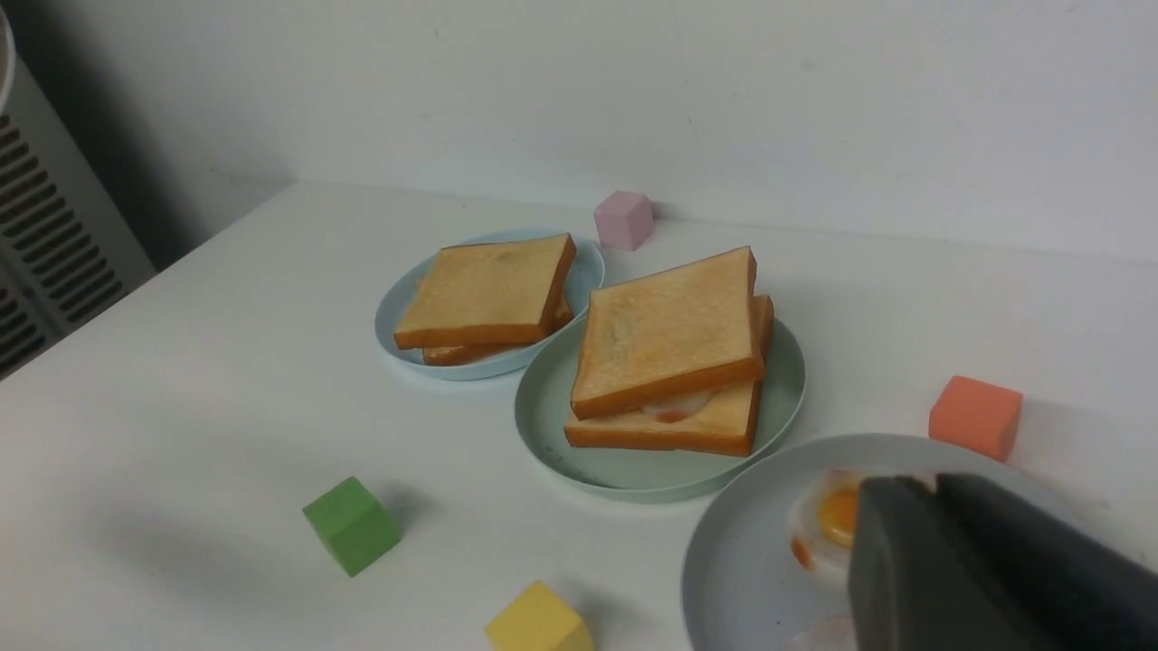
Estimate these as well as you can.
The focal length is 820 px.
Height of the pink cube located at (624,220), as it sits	1.3 in
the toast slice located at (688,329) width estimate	4.4 in
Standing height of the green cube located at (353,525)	1.4 in
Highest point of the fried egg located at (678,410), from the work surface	1.2 in
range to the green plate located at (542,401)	21.6 in
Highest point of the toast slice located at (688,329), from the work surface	2.5 in
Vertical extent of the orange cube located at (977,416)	1.4 in
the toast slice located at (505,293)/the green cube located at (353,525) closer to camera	the green cube
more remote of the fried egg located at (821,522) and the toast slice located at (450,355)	the toast slice
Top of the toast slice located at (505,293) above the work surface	1.4 in
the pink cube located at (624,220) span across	1.9 in
